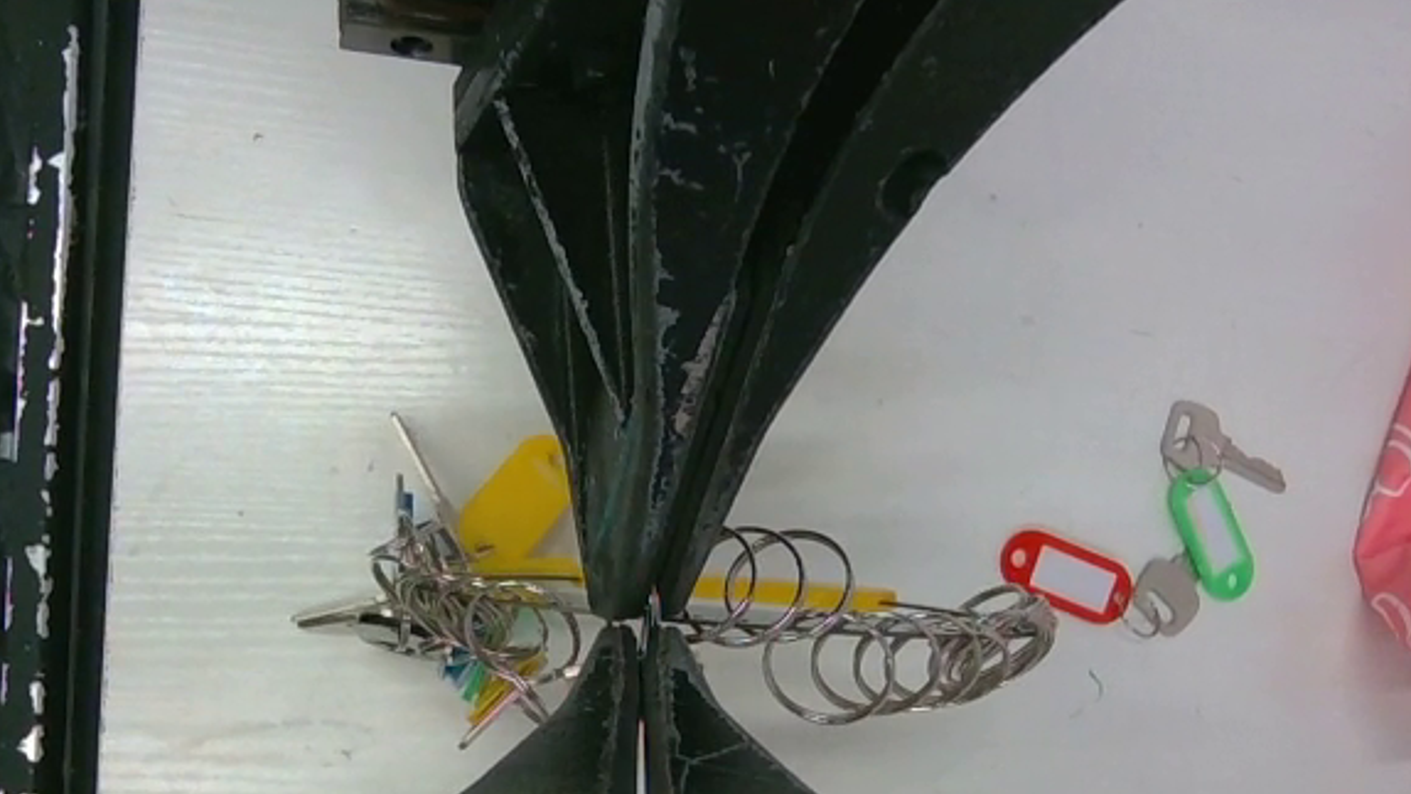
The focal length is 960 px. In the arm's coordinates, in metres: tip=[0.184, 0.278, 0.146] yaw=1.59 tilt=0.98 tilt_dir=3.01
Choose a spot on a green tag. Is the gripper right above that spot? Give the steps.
Green tag: pixel (1200, 507)
Going straight down, the gripper lands at: (544, 626)
Error right in the picture: about 0.224 m
Error up in the picture: about 0.040 m
Picture right, in the arm's axes = (cos(yaw), sin(yaw)) = (cos(1.59), sin(1.59)) = (-0.019, 1.000)
Picture up, in the arm's axes = (-sin(yaw), cos(yaw)) = (-1.000, -0.019)
Move = error right * picture right + error up * picture up = 0.224 * (-0.019, 1.000) + 0.040 * (-1.000, -0.019) = (-0.044, 0.223) m
Target = tip + move = (0.184, 0.278) + (-0.044, 0.223) = (0.140, 0.501) m
Distance to move = sqrt((-0.044)^2 + 0.223^2) = 0.227 m
Lined up (within 0.02 m)? 0.227 >= 0.02, so no
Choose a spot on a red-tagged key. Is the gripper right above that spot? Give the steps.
Red-tagged key: pixel (1085, 583)
Going straight down, the gripper lands at: (544, 626)
Error right in the picture: about 0.179 m
Error up in the picture: about 0.013 m
Picture right, in the arm's axes = (cos(yaw), sin(yaw)) = (cos(1.59), sin(1.59)) = (-0.019, 1.000)
Picture up, in the arm's axes = (-sin(yaw), cos(yaw)) = (-1.000, -0.019)
Move = error right * picture right + error up * picture up = 0.179 * (-0.019, 1.000) + 0.013 * (-1.000, -0.019) = (-0.016, 0.179) m
Target = tip + move = (0.184, 0.278) + (-0.016, 0.179) = (0.168, 0.457) m
Distance to move = sqrt((-0.016)^2 + 0.179^2) = 0.180 m
Lined up (within 0.02 m)? 0.180 >= 0.02, so no
